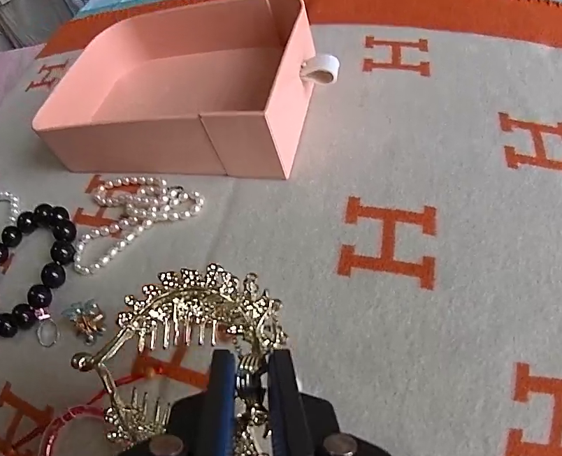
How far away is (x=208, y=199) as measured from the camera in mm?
238

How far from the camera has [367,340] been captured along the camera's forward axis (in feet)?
0.58

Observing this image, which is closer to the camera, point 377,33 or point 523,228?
point 523,228

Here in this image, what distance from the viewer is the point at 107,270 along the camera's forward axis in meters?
0.23

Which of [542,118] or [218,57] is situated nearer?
[542,118]

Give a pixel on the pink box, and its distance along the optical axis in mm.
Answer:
[179,98], 293 mm

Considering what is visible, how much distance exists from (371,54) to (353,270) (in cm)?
16.7

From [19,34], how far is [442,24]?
1629 mm

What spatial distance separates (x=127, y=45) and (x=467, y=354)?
32.8cm

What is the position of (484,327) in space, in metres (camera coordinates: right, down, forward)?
(0.089, 0.042, 0.167)

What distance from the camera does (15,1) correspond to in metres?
1.18

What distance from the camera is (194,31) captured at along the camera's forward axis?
30.4cm

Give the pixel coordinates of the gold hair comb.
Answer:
(200, 311)

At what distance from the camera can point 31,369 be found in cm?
20.3

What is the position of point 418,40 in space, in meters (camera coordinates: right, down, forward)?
(0.101, -0.136, 0.279)

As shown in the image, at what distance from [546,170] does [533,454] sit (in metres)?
0.14

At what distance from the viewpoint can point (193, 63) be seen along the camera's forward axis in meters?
0.32

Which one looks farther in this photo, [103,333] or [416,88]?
[416,88]

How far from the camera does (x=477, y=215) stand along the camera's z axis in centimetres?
19.7
